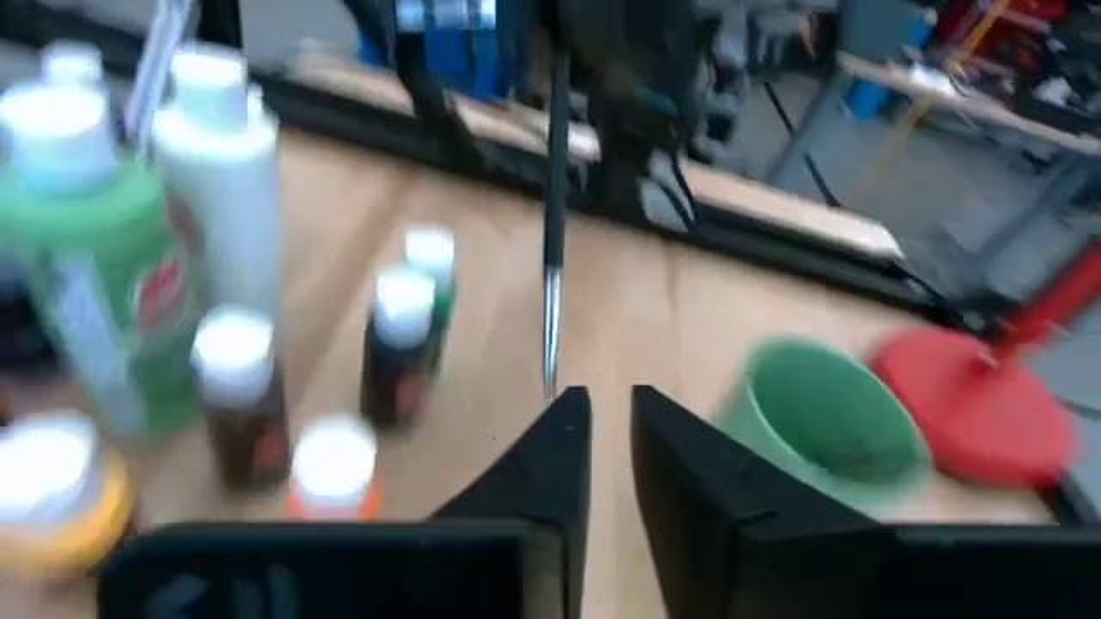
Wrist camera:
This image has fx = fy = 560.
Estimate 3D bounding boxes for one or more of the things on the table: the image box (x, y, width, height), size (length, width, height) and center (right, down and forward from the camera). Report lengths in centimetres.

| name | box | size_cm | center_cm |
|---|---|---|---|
| small brown bottle | [360, 265, 79, 163] | [3.4, 2.8, 10.1] | [-7.7, 2.8, 28.4] |

